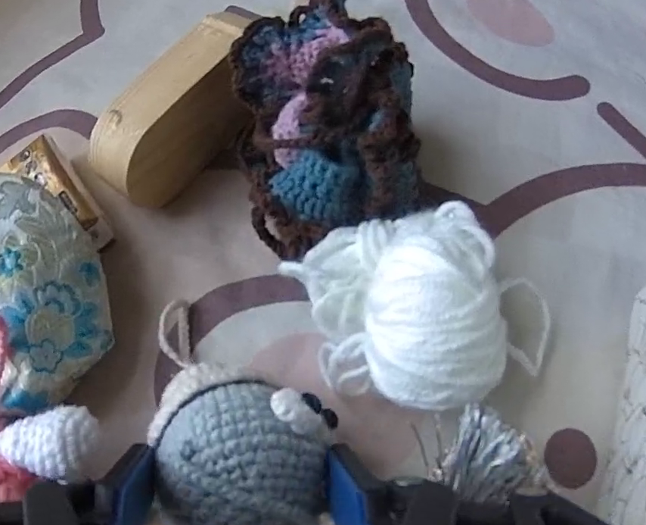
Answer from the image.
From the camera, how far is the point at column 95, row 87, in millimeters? 262 mm, roughly.
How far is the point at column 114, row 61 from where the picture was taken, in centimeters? I'd estimate 26.8 cm.
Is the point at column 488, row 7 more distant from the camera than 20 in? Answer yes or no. no
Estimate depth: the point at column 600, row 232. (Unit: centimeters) That's 20.9 cm.
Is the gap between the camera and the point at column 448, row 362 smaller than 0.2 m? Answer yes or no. yes
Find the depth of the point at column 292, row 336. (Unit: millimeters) Depth: 199 mm.
